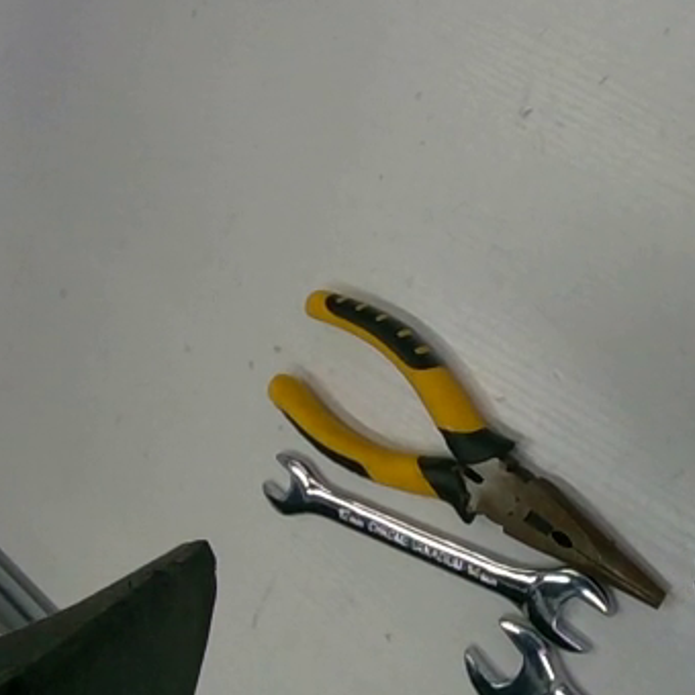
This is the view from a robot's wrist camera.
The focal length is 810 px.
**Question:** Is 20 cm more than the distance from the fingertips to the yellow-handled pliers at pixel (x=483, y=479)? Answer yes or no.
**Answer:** Yes.

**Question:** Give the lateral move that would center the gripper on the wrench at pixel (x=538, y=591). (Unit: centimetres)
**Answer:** Right: 2.8 cm.

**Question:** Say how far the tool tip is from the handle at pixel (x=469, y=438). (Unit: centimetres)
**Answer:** 12.6 cm.

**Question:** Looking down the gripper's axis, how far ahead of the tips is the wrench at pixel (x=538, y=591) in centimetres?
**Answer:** 6.2 cm.

